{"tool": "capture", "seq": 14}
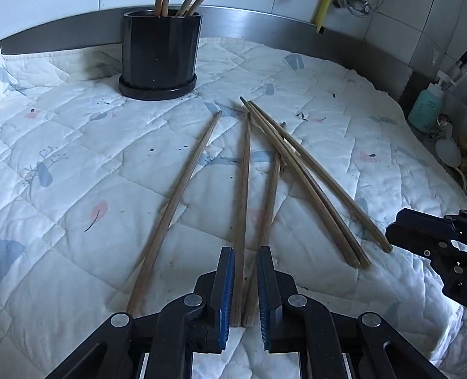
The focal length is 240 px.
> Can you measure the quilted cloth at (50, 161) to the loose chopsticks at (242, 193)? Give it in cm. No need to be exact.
19 centimetres
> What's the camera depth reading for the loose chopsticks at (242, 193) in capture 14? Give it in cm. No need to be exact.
20 centimetres
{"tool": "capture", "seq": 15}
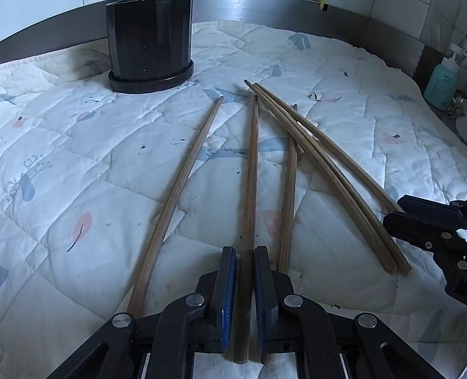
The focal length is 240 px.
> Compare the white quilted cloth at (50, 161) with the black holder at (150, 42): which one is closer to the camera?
the white quilted cloth
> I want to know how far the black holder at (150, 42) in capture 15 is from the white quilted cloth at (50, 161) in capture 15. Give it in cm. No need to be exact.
16 centimetres
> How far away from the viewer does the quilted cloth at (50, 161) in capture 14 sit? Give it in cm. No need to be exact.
18 centimetres
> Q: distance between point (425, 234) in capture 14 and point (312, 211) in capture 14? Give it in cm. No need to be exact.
10 centimetres
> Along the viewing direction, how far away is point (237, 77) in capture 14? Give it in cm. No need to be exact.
37 centimetres
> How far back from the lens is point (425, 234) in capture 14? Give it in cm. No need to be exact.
13 centimetres
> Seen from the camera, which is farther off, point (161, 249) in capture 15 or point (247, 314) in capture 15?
point (161, 249) in capture 15
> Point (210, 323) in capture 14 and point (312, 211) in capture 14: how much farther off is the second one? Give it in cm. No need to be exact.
12 centimetres
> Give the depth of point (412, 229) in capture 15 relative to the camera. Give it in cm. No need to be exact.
12 centimetres
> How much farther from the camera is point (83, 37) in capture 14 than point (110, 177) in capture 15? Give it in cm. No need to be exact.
11 centimetres
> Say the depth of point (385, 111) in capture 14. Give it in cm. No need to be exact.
40 centimetres
